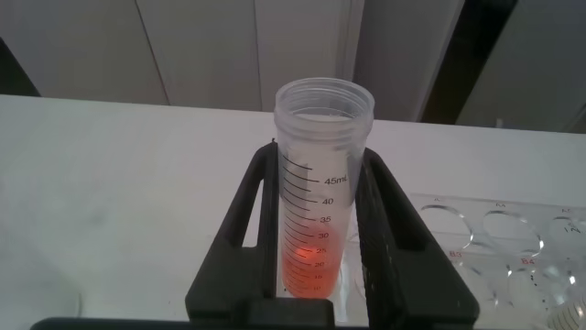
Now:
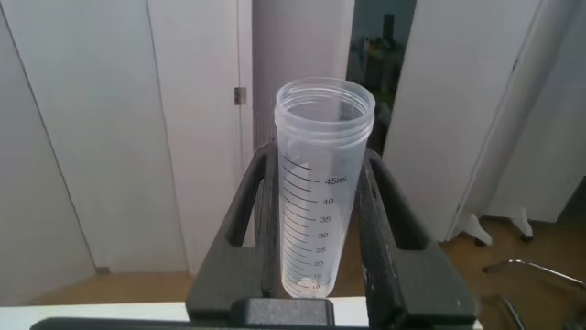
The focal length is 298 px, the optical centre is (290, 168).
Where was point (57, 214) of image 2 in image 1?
[144, 75]
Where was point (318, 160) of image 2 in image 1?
moved
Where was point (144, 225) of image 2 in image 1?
[224, 96]
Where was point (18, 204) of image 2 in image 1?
[110, 60]
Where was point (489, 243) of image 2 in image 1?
out of view
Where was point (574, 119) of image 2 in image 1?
out of view
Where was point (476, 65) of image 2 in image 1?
out of view
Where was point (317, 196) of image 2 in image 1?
moved
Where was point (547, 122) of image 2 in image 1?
out of view
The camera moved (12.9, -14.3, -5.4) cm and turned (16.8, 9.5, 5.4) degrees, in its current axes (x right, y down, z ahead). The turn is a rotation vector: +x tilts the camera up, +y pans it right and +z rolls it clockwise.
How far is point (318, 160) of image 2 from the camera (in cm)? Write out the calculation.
In image 1: it moved, so can't triangulate
Depth ≈ 10.3 cm
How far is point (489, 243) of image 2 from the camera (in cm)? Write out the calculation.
In image 1: out of view, so can't triangulate
Depth ≈ 148.2 cm
